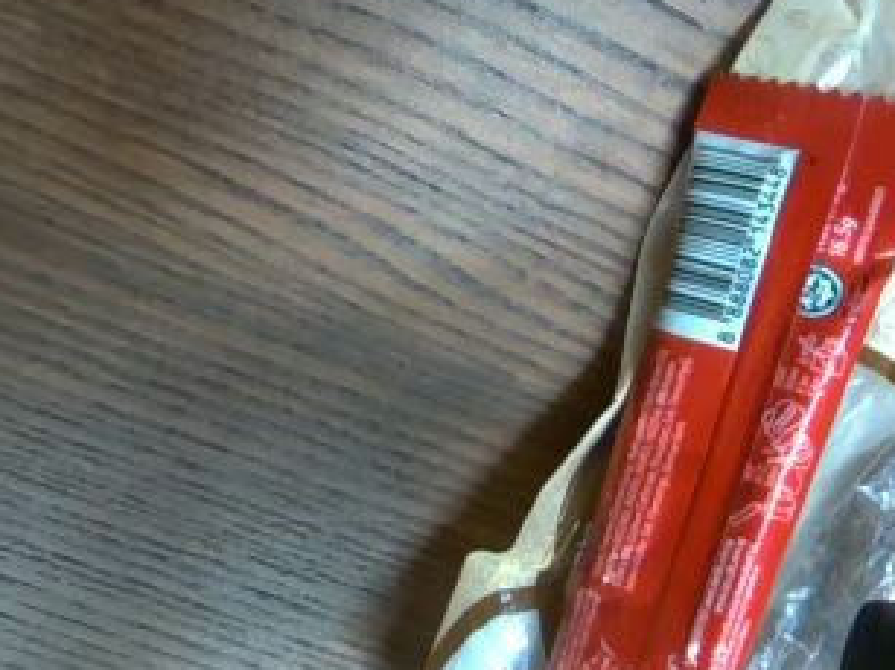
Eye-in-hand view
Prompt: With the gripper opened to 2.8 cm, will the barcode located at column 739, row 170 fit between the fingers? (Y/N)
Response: Y

